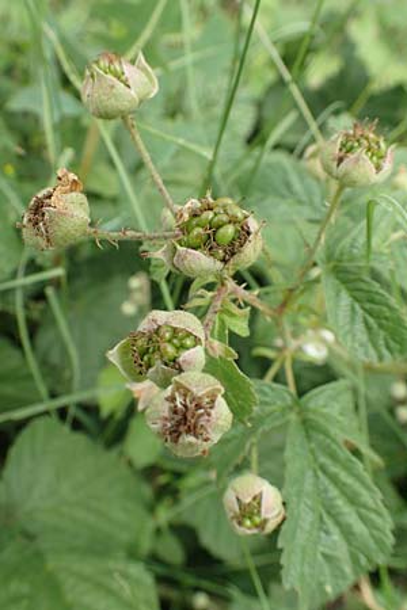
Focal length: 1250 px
- Please work out how wide the green unripe fruit with sepals at (x=162, y=347) is. In meters, please. Format: JSON
- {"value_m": 0.013}
- How far off is the green unripe fruit with sepals at (x=162, y=347) from whoever took this picture, in meters? Format: JSON
- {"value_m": 0.164}
- What's the depth to the hairy stem at (x=149, y=163), in meters? Format: JSON
- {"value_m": 0.182}
